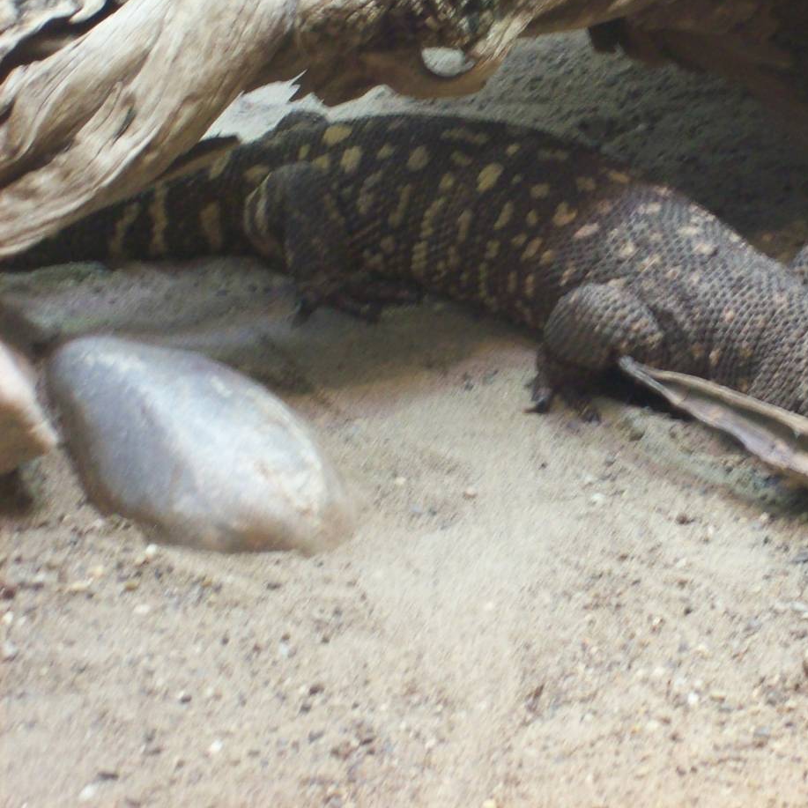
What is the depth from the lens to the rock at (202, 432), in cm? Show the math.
Opposite edges: (45, 372), (354, 528)
Actual size across the line of sight ≈ 14.2 cm
Size in the image = √((354 − 45)² + (528 − 372)²) = 346 px
Focal length ≈ 4400 px
Depth = focal length × actual size / size in the image = 4400 × 14.2 / 346 = 180.6 cm
